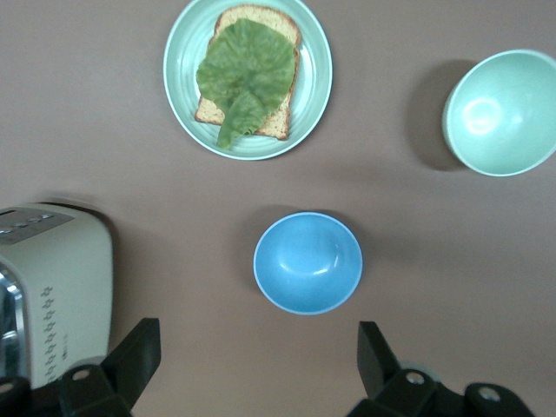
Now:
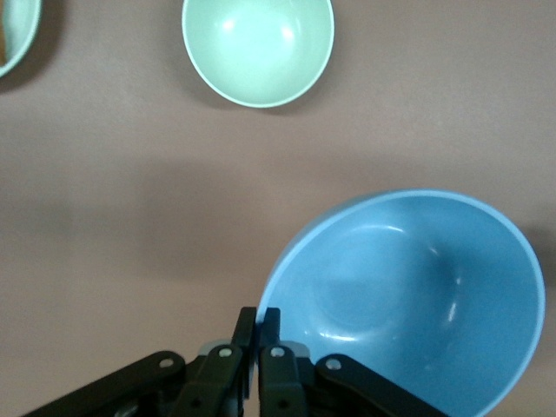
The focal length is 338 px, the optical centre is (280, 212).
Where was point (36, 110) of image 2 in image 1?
[298, 171]
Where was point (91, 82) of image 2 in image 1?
[343, 150]
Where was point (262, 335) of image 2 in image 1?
on the gripper
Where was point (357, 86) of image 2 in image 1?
out of view
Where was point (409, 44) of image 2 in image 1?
out of view
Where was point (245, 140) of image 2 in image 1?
[459, 196]
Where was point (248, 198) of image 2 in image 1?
[454, 243]
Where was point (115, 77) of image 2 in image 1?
[361, 146]
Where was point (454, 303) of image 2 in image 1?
out of view
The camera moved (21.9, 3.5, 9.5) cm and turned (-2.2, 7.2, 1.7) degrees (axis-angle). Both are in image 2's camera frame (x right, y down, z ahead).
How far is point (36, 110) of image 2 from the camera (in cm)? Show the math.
Match in image 1: (298, 171)
Lens distortion: small
Without the rotation = (298, 171) rotated by (2.2, -7.2, -1.7) degrees = (254, 158)
Shift in x = 254 − 36 = 218 px
Pixels from centre = 254 − 280 = -26 px
Depth = (focal length × move right − pixels from centre × move ahead) / shift = (338 × 21.9 − (-26) × 9.5) / 218 = (7402.2 − (-247)) / 218 = 7649.2 / 218 = 35.1 cm
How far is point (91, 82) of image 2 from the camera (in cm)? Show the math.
Match in image 1: (343, 150)
Lens distortion: small
Without the rotation = (343, 150) rotated by (2.2, -7.2, -1.7) degrees = (298, 136)
Shift in x = 298 − 91 = 207 px
Pixels from centre = 298 − 280 = 18 px
Depth = (focal length × move right − pixels from centre × move ahead) / shift = (338 × 21.9 − 18 × 9.5) / 207 = (7402.2 − 171) / 207 = 7231.2 / 207 = 34.9 cm
